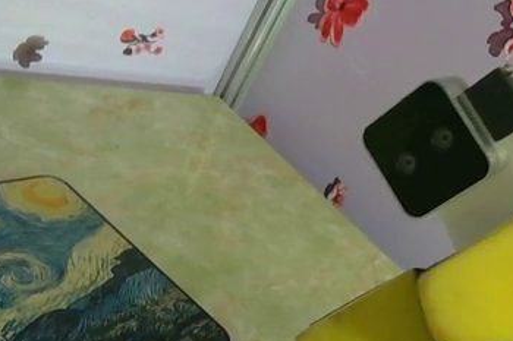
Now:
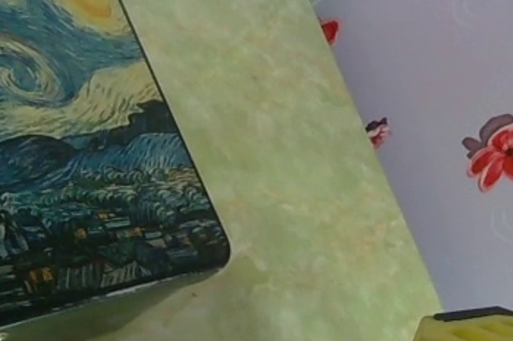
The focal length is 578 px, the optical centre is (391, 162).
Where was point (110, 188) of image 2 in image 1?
[117, 326]
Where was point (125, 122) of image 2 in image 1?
[110, 275]
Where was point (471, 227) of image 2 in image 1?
[446, 236]
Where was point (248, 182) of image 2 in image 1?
[235, 281]
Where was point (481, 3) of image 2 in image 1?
[372, 49]
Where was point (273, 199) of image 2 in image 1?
[262, 286]
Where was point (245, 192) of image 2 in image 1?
[235, 290]
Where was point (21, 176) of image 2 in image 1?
out of view
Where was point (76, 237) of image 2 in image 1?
out of view
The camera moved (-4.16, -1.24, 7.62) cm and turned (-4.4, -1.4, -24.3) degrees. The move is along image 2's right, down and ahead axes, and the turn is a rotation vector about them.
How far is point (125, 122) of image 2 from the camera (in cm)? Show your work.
In image 1: (110, 275)
Lens distortion: small
Without the rotation = (110, 275) rotated by (4.4, 1.4, 24.3) degrees = (116, 110)
Shift in y = 110 − 122 = -12 px
Pixels from centre = 110 − 162 = -52 px
Depth = (focal length × move down − pixels from centre × move ahead) / shift = (578 × (-1.24) − (-52) × 7.62) / (-12) = (-716.72 − (-396.24)) / (-12) = -320.48 / (-12) = 26.7 cm
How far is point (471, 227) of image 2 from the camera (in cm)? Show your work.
In image 1: (446, 236)
Lens distortion: small
Without the rotation = (446, 236) rotated by (4.4, 1.4, 24.3) degrees = (433, 212)
Shift in x = 433 − 471 = -38 px
Pixels from centre = 433 − 391 = 42 px
Depth = (focal length × move right − pixels from centre × move ahead) / shift = (578 × (-4.16) − 42 × 7.62) / (-38) = (-2404.48 − 320.04) / (-38) = -2724.52 / (-38) = 71.7 cm
